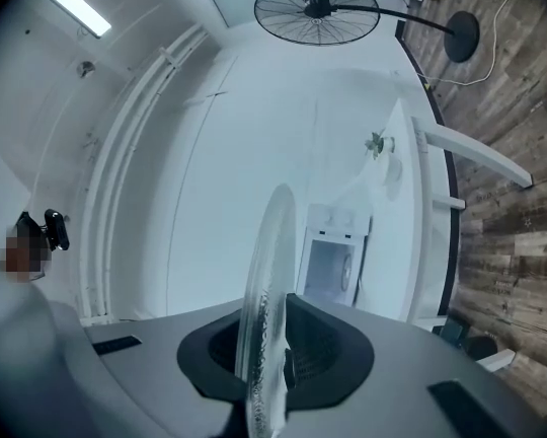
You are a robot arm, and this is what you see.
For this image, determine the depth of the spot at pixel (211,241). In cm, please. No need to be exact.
About 108cm

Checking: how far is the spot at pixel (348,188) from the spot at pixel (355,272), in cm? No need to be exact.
About 52cm

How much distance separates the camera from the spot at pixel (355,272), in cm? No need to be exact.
About 55cm

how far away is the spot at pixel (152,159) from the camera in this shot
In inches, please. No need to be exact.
About 57in

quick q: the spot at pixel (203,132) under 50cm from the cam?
No

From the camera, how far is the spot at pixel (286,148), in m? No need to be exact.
About 1.01m

